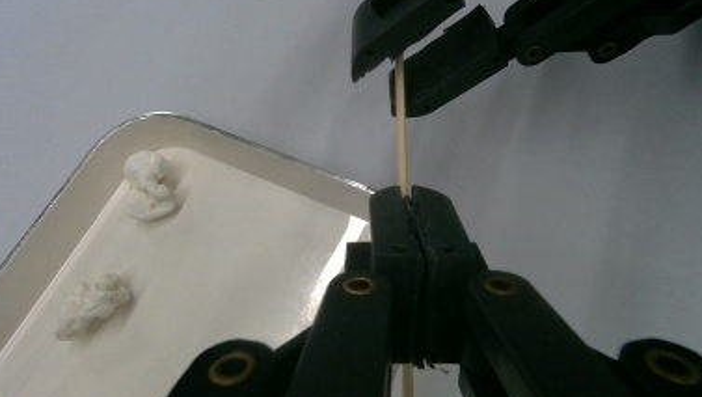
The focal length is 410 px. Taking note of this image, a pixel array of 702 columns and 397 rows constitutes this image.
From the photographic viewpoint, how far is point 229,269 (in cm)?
16.9

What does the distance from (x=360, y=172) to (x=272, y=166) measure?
1.52 inches

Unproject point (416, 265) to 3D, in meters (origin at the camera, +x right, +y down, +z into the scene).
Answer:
(0.013, 0.013, 0.079)

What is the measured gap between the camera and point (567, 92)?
18.7 cm

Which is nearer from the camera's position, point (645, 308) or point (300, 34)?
point (645, 308)

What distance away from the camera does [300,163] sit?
16.5cm

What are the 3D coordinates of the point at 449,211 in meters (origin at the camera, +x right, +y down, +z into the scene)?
(0.023, 0.003, 0.093)

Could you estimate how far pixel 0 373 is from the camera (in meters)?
0.163

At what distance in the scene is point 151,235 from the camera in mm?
178

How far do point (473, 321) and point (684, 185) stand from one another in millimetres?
156

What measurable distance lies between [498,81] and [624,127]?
0.060 metres

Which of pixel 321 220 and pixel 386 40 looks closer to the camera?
pixel 386 40

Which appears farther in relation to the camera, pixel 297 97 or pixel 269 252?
pixel 297 97

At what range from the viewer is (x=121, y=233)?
18.0 cm

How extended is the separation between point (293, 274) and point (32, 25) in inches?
8.55

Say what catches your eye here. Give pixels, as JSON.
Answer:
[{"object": "thin wooden skewer", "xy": [403, 125]}]

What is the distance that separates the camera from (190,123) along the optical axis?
7.02 inches

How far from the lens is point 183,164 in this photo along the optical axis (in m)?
0.189
